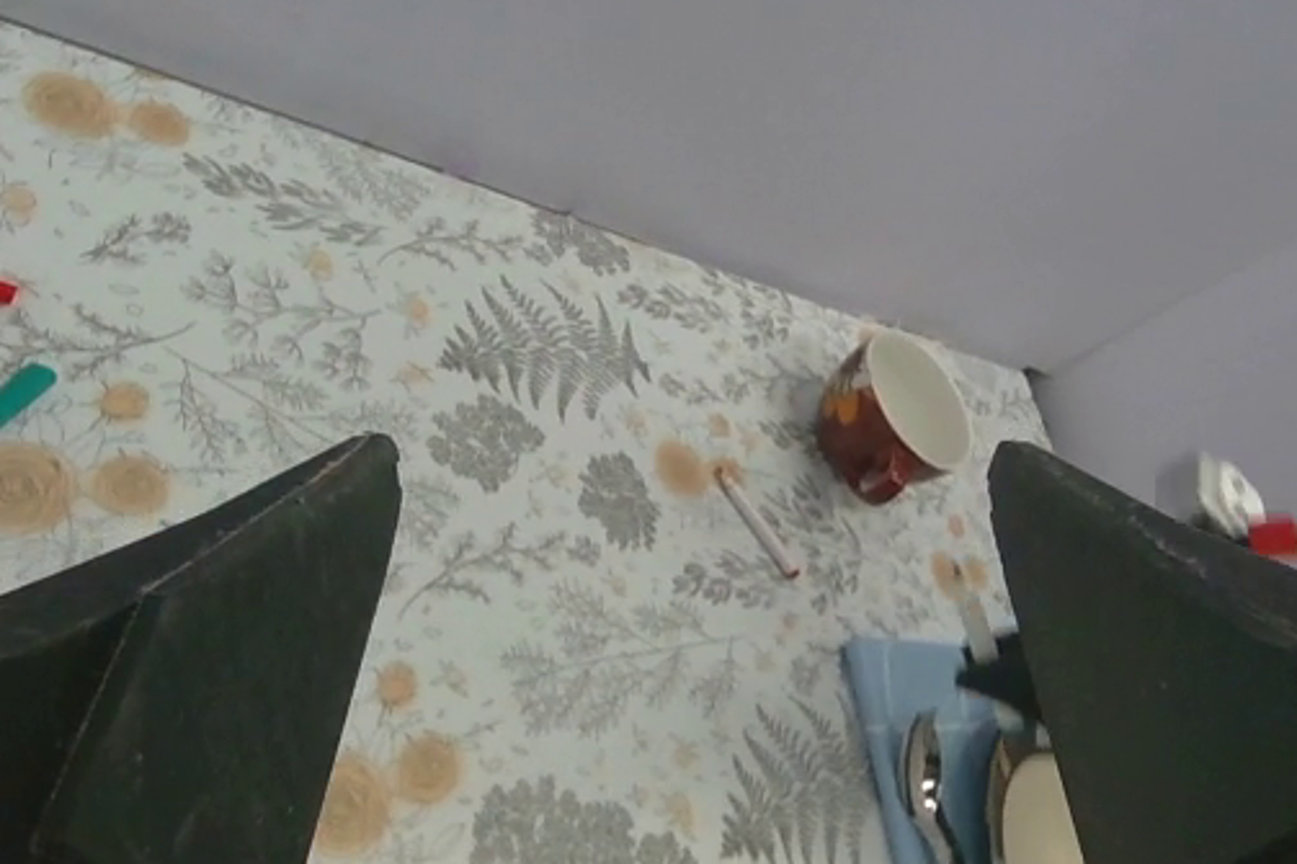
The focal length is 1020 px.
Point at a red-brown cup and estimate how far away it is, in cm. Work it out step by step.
Pixel: (890, 432)
Endpoints: (846, 362), (933, 478)
Apparent span = sqrt((933 - 846)^2 + (478 - 362)^2) = 145 px
Actual span: about 9.8 cm
Distance from the camera = focal length * actual span / apparent span = 1020 * 9.8 / 145 = 68.9 cm
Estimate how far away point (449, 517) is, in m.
0.516
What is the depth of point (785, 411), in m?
0.746
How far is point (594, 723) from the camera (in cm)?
51.0
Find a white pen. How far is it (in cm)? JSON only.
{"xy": [759, 527], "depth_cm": 66.2}
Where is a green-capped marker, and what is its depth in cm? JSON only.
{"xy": [32, 380], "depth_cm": 40.8}
